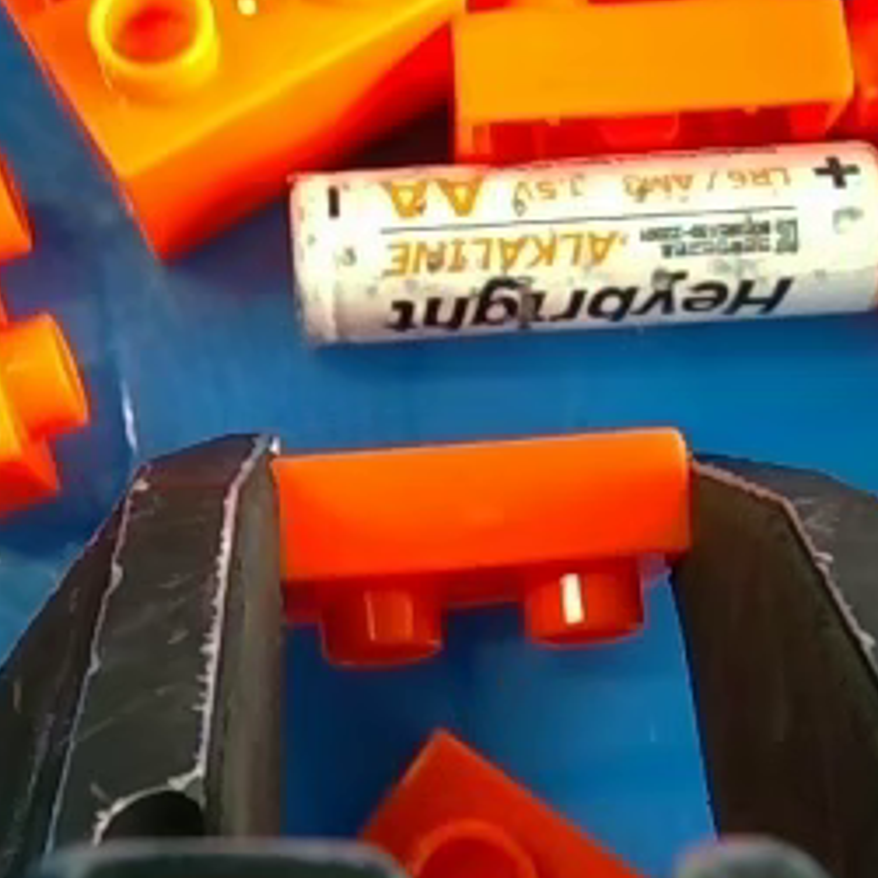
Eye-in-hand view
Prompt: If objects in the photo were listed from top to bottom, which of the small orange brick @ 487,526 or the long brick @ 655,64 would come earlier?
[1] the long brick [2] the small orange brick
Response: [1]

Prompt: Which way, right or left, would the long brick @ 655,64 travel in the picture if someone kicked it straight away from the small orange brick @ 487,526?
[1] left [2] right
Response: [2]

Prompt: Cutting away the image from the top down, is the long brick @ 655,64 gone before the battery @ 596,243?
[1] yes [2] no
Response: [1]

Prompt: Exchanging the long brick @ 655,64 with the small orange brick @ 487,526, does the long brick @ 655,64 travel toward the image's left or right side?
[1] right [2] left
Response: [2]

